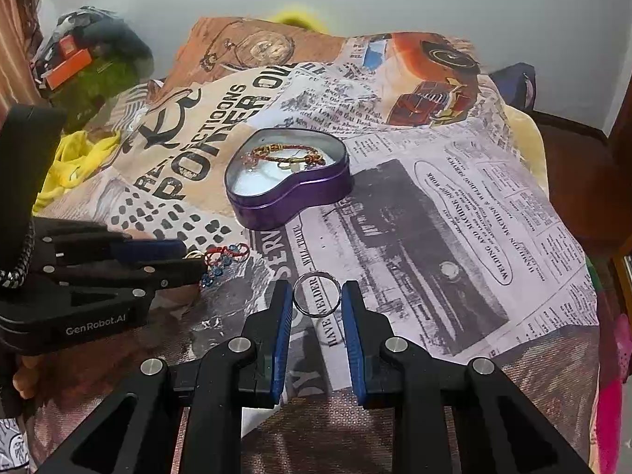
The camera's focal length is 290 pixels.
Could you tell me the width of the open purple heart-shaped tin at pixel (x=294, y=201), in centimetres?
Best guess: 10.1 centimetres.
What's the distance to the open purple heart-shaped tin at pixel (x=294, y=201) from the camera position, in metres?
Its depth is about 0.216 metres.
